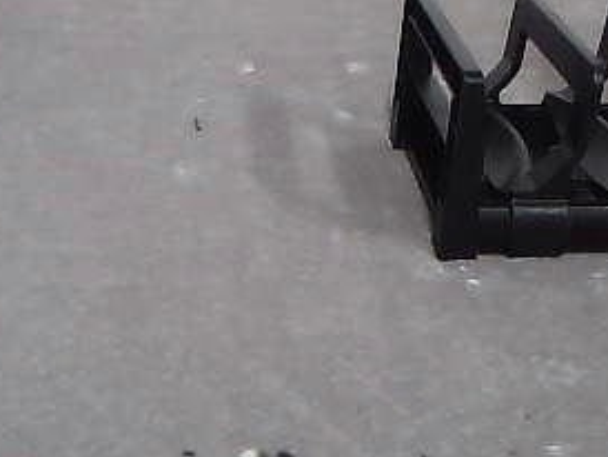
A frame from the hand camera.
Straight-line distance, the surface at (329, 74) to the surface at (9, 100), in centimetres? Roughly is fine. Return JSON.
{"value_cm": 18}
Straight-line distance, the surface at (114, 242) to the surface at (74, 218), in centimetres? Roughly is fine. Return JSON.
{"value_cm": 3}
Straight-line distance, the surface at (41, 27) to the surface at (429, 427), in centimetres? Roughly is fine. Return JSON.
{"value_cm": 42}
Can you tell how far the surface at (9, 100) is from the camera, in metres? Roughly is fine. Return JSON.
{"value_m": 0.53}
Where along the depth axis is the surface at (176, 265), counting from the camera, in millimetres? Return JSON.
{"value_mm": 397}
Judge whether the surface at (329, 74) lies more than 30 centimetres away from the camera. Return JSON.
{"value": true}
